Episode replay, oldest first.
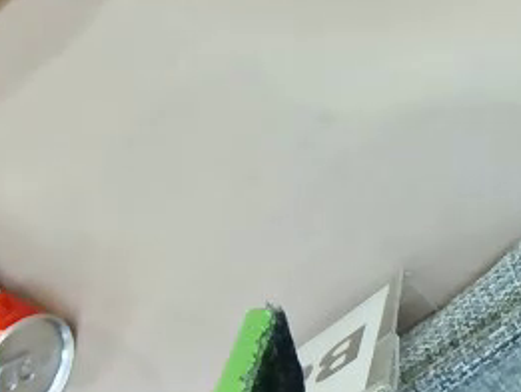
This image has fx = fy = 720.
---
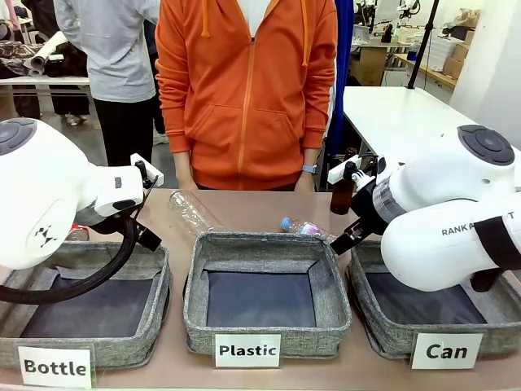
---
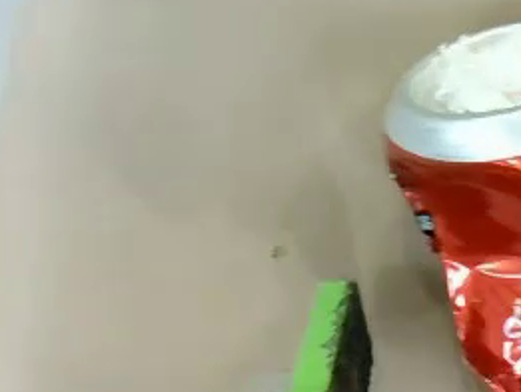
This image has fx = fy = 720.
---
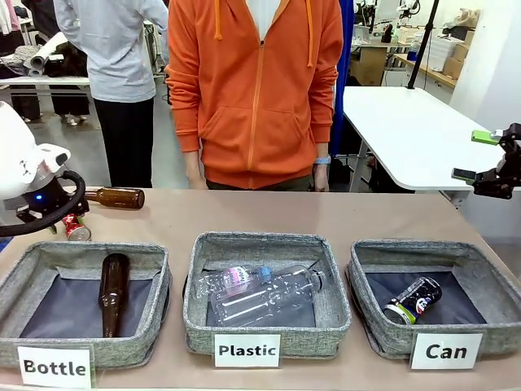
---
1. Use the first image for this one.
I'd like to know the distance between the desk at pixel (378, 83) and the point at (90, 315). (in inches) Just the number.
6.1
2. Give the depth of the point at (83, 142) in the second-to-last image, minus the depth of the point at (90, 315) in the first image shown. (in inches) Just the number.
-5.2
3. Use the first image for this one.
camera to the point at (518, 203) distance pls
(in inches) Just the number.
9.1
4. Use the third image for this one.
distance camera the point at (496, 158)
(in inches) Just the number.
4.4
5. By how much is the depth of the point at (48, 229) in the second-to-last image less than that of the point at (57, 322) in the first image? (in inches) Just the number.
4.7
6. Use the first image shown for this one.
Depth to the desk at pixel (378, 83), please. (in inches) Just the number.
9.9
